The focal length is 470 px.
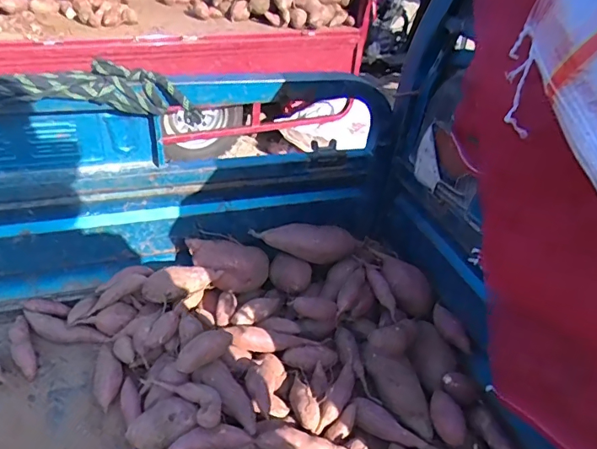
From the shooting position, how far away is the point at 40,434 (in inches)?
30.21

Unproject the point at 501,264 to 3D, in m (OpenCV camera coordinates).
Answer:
(0.300, 0.059, 0.698)

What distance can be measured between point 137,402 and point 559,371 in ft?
2.134

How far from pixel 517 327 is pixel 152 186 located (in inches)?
25.70

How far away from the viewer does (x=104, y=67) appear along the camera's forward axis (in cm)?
72.8

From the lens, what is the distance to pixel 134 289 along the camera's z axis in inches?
37.32

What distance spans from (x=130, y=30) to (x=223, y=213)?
67.07 inches

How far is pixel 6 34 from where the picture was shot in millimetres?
2138

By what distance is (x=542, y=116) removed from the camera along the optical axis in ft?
1.908

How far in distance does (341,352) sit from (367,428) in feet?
0.512

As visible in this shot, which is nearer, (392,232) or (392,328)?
(392,328)

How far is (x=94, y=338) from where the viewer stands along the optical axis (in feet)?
3.000

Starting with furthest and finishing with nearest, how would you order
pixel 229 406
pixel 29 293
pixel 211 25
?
pixel 211 25
pixel 29 293
pixel 229 406

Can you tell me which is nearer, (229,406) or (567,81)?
(567,81)

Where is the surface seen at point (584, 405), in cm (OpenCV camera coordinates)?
(33.6, 21.2, 55.3)

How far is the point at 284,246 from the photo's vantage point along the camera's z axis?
984 mm

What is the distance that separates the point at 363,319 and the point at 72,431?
1.813 feet

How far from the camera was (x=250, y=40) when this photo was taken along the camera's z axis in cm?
263.4

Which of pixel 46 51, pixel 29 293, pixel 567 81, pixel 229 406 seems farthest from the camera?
pixel 46 51

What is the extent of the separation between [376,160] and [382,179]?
43 mm

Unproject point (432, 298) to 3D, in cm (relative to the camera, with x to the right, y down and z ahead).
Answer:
(26.9, 14.9, 95.0)

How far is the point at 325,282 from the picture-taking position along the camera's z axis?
1006 mm

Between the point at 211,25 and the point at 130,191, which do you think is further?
the point at 211,25
